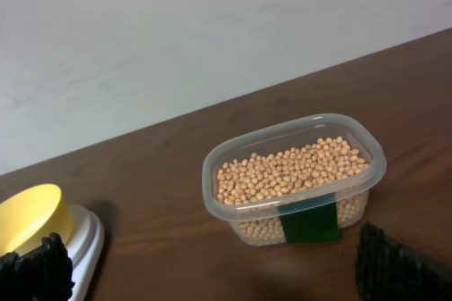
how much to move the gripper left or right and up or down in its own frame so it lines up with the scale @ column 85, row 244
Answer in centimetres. Move the gripper 14 centimetres left and 16 centimetres down.
